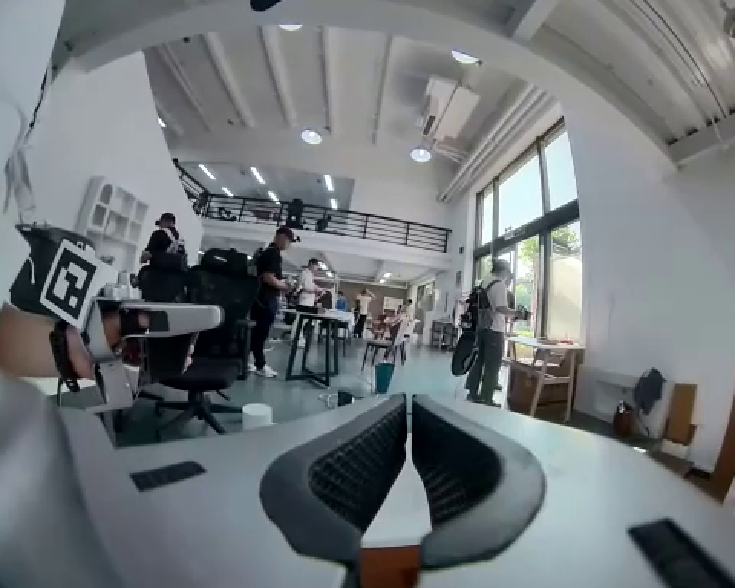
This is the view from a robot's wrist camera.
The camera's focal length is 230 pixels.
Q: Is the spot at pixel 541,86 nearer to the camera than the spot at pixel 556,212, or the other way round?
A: I'd say the spot at pixel 541,86.
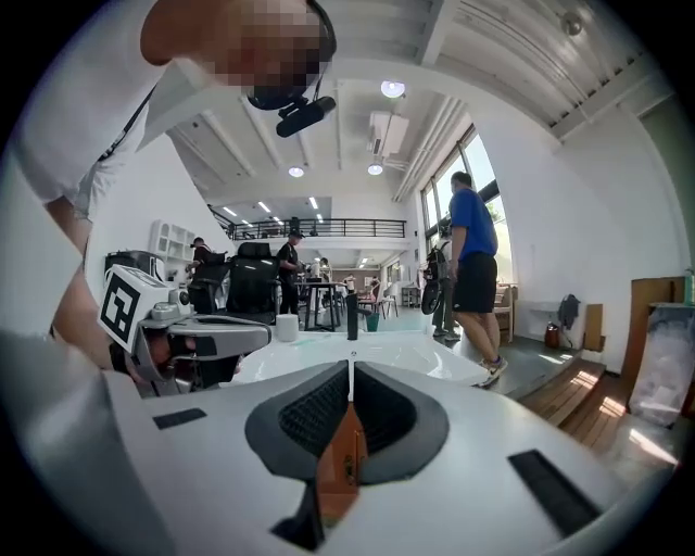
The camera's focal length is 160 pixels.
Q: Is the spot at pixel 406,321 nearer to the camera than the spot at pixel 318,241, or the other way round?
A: I'd say the spot at pixel 406,321.
